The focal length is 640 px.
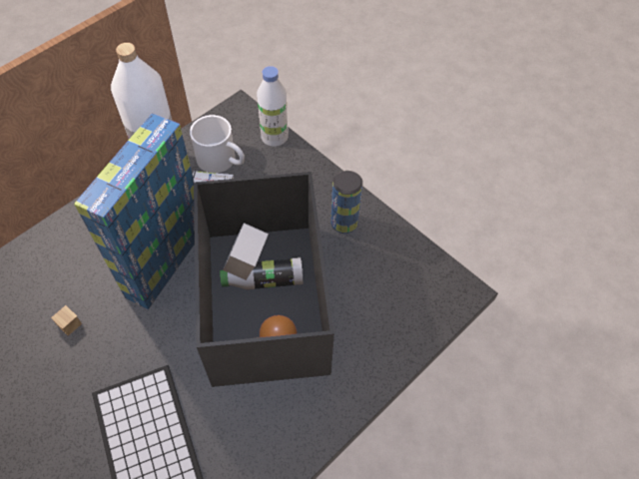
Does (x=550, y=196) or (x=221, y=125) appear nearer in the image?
(x=221, y=125)

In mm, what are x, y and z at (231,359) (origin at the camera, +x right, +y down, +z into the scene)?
(-134, 183, 964)

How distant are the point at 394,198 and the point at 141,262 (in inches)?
58.63

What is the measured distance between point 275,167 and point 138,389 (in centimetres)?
52.1

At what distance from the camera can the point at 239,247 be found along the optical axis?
105.7cm

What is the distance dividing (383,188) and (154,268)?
4.772 ft

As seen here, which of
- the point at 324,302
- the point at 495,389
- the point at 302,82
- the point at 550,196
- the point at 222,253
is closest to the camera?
the point at 324,302

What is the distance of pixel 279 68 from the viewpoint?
275.8 cm

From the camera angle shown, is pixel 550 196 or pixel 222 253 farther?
pixel 550 196

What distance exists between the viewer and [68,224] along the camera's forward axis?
122.3 centimetres

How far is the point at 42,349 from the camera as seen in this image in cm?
108.4

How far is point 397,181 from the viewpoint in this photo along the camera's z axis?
2.437 m

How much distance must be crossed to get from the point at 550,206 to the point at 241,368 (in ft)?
5.656

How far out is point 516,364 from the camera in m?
2.051

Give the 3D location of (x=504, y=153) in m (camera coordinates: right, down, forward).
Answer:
(0.721, -0.337, 2.516)

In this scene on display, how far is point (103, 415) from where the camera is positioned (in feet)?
3.319

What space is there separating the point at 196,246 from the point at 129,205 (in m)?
0.127

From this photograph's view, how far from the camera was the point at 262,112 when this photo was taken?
4.131 ft

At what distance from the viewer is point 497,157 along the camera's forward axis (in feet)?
8.218

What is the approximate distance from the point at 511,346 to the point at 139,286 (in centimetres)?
140.3

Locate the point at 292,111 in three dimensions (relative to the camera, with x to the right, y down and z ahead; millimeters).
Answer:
(-114, -529, 2624)

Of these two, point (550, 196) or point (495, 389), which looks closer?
point (495, 389)

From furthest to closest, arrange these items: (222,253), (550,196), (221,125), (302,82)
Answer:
1. (302,82)
2. (550,196)
3. (221,125)
4. (222,253)
